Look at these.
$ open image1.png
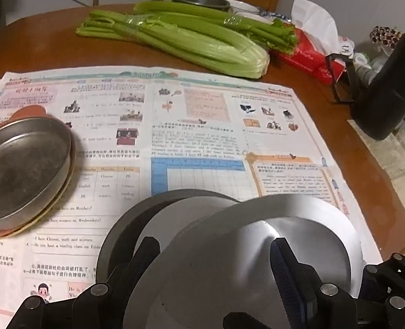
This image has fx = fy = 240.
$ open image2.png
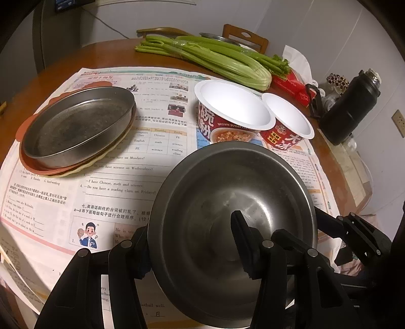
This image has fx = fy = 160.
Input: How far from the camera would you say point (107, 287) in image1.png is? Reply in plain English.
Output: Roughly 0.076 metres from the viewpoint.
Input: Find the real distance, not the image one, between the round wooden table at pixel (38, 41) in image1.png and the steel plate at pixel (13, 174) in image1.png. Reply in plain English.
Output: My estimate is 0.392 metres.
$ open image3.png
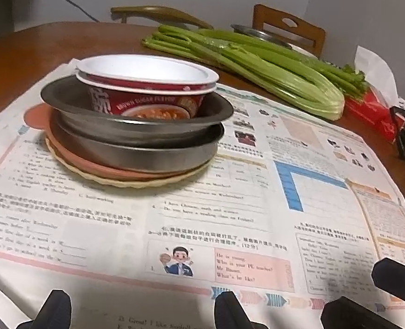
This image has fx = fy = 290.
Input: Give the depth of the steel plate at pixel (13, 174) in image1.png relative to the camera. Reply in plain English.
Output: Approximately 0.185 metres.
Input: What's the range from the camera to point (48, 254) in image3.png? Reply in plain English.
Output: About 0.156 metres.
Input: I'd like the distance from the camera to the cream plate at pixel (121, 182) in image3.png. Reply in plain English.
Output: The camera is 0.192 metres from the cream plate at pixel (121, 182) in image3.png.
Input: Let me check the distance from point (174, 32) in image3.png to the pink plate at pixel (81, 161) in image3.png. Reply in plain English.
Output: About 0.457 metres apart.
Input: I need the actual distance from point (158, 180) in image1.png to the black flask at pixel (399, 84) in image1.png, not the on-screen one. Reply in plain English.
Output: Roughly 0.444 metres in a straight line.
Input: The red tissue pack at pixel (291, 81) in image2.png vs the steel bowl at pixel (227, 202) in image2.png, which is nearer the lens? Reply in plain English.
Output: The steel bowl is closer.
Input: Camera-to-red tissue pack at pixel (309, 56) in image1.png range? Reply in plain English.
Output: About 0.462 metres.
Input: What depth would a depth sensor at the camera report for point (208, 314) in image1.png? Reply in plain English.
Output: About 0.116 metres.
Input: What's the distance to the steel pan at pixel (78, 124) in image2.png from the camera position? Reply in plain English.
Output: Its depth is about 0.134 metres.
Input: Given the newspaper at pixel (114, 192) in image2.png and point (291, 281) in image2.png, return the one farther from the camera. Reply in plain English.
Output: The newspaper at pixel (114, 192) in image2.png is more distant.
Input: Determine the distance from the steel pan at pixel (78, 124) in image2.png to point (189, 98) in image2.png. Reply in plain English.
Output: It's about 0.175 metres.
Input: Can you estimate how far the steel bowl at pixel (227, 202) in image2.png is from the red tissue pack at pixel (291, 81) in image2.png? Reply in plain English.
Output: The distance is about 0.487 metres.
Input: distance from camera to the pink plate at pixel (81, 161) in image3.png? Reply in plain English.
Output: The pink plate at pixel (81, 161) in image3.png sits about 0.177 metres away.
